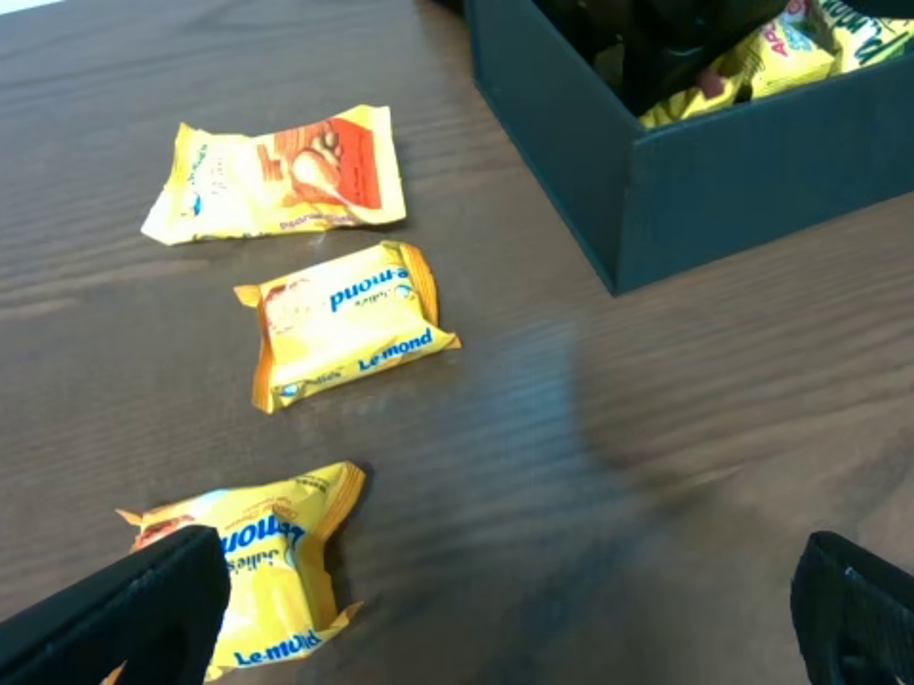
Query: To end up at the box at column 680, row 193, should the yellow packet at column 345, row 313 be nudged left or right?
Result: right
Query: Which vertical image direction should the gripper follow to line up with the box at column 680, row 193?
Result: up
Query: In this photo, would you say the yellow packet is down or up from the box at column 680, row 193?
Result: down
